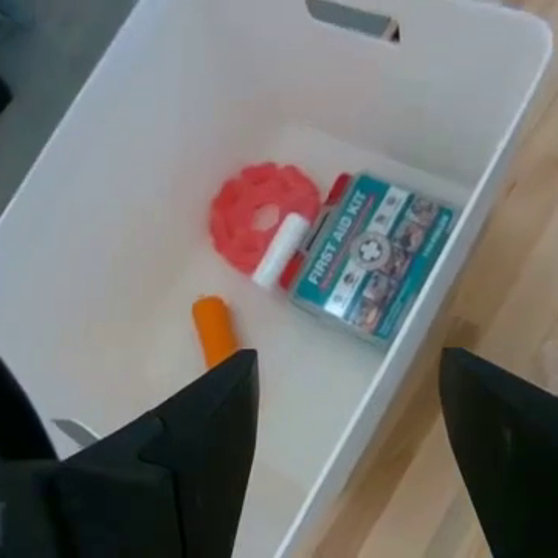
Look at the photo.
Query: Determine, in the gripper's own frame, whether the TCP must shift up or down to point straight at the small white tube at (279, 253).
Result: down
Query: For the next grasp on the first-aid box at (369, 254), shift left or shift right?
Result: right
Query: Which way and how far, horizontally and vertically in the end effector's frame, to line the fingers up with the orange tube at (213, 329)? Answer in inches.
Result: left by 4.1, down by 6.2
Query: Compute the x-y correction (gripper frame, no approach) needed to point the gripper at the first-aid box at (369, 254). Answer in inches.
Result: right by 1.8, down by 2.9
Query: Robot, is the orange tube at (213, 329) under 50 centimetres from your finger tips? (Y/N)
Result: Y.
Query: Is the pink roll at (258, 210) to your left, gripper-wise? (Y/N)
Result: Y.
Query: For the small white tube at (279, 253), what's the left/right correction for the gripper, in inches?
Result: left by 1.5
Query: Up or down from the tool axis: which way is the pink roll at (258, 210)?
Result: down
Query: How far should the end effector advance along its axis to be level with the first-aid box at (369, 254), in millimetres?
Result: 338
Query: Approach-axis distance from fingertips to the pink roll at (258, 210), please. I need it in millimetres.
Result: 411
